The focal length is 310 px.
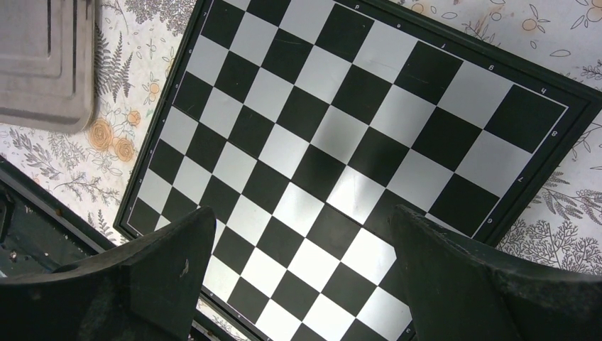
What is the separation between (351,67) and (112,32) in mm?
282

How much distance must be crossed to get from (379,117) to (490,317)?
18.5cm

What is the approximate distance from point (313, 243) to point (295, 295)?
0.054 meters

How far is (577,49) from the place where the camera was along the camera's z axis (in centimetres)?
21.0

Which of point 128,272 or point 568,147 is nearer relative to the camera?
point 128,272

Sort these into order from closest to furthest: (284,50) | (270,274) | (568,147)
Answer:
(568,147), (284,50), (270,274)

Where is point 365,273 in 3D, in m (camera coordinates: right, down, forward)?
(0.050, 0.082, 0.253)

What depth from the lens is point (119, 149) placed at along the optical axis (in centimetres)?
35.5

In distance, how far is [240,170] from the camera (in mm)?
281

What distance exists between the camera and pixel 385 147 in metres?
0.237

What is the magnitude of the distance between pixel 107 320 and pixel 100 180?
365 millimetres

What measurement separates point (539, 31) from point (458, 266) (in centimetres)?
22.1

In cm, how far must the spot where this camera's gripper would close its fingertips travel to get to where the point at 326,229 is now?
11.6

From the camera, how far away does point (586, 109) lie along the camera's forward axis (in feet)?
0.638

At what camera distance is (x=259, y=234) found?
0.922 feet

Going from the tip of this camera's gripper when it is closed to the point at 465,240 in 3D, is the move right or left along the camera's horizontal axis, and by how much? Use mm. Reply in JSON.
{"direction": "right", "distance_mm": 52}

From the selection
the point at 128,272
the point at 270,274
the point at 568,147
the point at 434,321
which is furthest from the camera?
the point at 270,274

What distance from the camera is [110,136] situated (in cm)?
35.8

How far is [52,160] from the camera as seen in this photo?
0.395 meters

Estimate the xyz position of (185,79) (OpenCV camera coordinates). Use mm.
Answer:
(-113, -90, 291)

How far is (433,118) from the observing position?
0.225m

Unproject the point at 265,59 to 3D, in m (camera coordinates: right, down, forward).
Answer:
(-0.033, -0.098, 0.262)

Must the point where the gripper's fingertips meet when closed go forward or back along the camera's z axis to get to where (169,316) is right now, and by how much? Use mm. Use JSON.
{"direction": "back", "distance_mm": 50}

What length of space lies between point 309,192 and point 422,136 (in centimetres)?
10.0

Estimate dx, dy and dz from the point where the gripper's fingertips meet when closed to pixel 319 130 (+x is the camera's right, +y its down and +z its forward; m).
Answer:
(0.014, -0.054, 0.103)

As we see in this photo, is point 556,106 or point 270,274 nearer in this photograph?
point 556,106

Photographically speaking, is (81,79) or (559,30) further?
(81,79)
